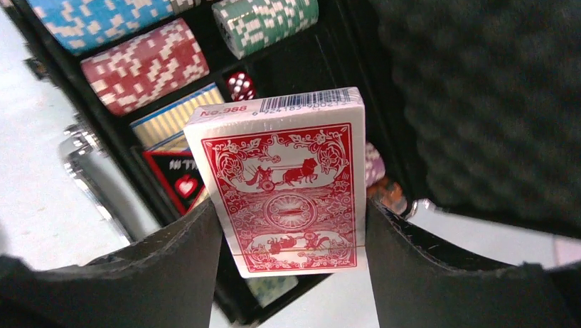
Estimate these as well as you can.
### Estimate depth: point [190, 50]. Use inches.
About 7.7 in

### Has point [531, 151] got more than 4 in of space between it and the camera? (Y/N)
Y

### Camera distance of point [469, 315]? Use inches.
About 2.2 in

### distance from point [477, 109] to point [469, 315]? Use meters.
About 0.203 m

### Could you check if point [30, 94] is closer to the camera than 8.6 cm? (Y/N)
N

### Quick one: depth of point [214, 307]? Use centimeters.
About 27.5 cm

